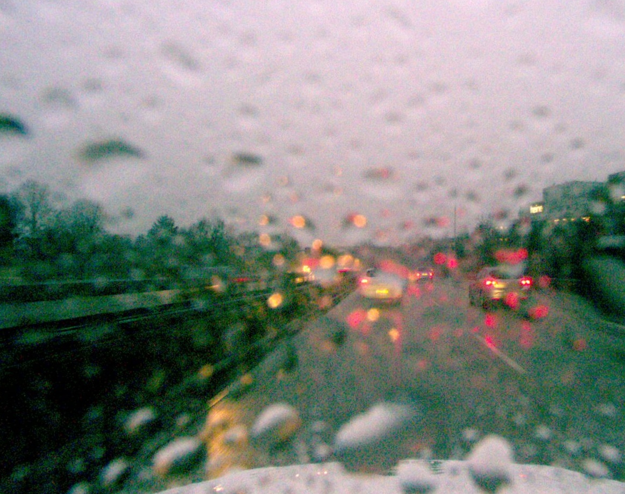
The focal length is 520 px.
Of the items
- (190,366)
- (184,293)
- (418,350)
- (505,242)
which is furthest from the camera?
(505,242)

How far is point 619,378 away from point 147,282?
22.4ft

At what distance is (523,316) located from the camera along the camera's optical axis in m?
16.7

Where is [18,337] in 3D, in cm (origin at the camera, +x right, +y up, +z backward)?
(-302, -95, -604)

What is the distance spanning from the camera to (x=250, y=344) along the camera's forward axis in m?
10.1

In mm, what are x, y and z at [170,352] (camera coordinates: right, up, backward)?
(-2282, -1764, -9213)

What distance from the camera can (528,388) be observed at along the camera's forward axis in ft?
19.8

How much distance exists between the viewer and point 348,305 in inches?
776

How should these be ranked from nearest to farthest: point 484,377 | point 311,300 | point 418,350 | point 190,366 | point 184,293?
point 484,377 < point 190,366 < point 418,350 < point 184,293 < point 311,300

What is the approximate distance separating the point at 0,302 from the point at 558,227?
1616 inches

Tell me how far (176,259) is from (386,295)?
36.4 meters

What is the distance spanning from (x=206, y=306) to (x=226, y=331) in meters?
1.17

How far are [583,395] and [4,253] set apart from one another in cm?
3014

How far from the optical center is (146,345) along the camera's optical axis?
952 centimetres

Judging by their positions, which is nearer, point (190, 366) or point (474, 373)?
point (474, 373)

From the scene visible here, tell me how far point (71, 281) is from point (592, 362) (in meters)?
7.23

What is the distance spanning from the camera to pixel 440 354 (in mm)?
8739

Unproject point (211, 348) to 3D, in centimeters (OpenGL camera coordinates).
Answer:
(-177, -185, -998)

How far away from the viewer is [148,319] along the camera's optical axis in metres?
8.63

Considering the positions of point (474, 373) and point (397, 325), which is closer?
point (474, 373)

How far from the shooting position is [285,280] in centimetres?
1923

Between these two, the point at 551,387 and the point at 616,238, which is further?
the point at 616,238

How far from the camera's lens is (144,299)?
8.63 meters
